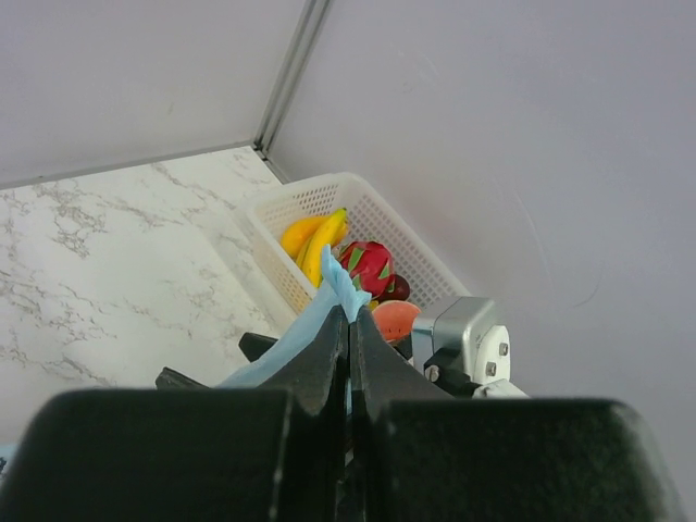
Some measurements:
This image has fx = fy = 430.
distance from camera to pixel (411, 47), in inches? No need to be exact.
approx. 25 in
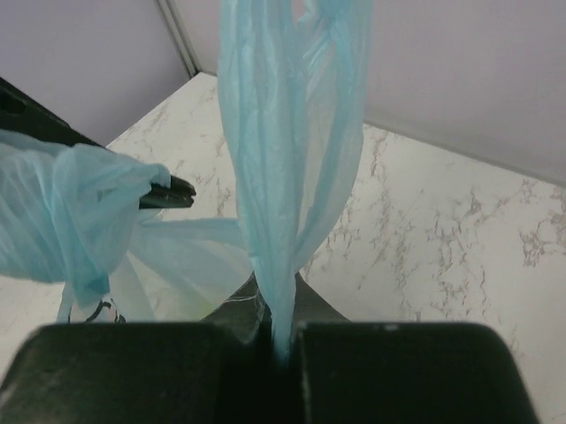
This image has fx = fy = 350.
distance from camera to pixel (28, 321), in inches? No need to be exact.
approx. 19 in
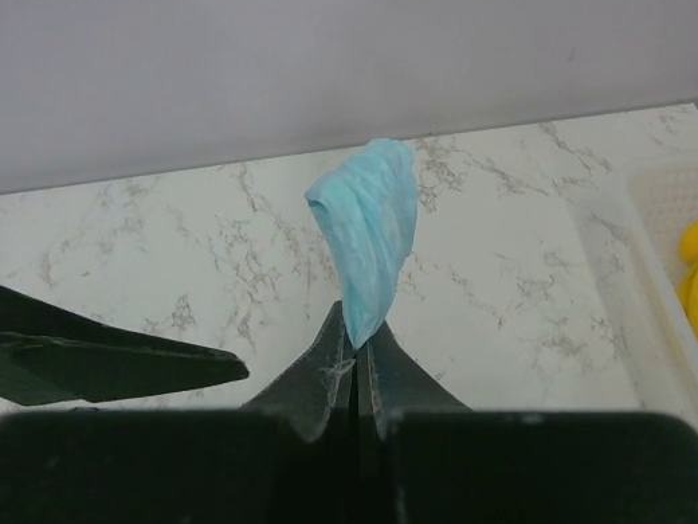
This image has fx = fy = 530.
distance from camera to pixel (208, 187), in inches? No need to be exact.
approx. 29 in
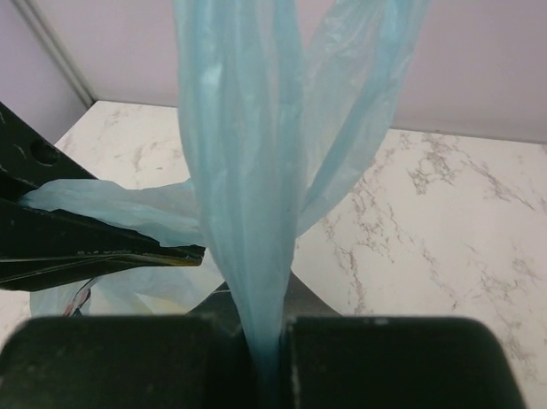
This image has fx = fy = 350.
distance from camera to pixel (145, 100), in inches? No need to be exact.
approx. 31 in
